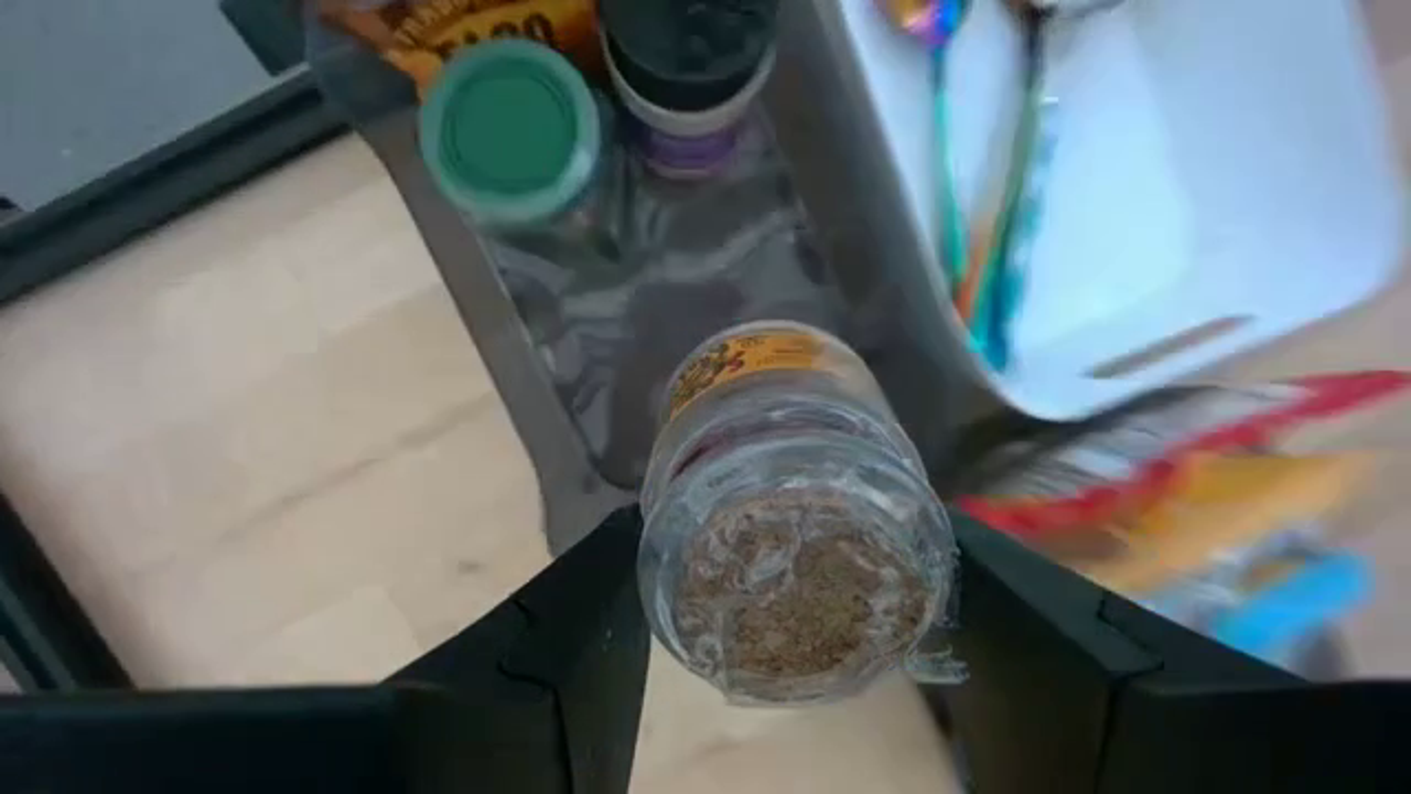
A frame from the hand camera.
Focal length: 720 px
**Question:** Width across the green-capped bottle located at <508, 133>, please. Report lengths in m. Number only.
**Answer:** 0.046

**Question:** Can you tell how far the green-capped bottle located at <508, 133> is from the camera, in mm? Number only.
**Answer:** 177

